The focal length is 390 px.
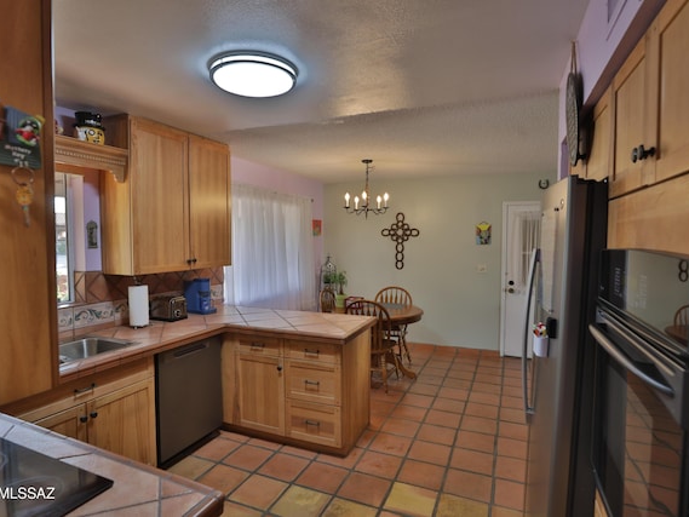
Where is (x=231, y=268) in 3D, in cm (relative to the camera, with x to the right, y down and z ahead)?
(-111, 9, 383)

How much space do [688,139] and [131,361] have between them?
8.03 feet

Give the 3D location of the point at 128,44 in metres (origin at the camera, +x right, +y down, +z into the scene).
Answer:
(-0.89, -0.89, 1.60)

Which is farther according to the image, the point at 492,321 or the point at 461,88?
the point at 492,321

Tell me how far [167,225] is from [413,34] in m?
2.07

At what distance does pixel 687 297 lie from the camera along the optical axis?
0.67 metres

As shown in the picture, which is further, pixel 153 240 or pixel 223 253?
pixel 223 253

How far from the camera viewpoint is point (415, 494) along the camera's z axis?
2.25m

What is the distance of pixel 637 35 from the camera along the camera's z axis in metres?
1.04

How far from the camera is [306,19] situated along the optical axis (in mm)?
1445

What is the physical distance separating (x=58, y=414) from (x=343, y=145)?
276 centimetres

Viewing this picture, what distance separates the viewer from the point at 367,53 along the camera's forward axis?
171cm

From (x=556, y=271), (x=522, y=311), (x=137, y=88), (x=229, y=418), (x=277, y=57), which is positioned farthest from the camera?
(x=522, y=311)

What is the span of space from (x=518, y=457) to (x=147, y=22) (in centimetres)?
316

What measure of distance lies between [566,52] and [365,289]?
4.31m

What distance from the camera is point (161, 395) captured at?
2390mm

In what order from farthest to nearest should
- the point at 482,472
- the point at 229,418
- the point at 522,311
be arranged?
the point at 522,311 > the point at 229,418 > the point at 482,472

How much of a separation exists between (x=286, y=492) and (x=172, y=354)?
3.53 ft

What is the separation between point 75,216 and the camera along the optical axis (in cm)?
257

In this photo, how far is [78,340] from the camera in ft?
7.89

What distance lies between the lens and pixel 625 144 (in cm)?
111

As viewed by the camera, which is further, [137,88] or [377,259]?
[377,259]

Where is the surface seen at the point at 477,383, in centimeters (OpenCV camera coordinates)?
(136, 127, 403)
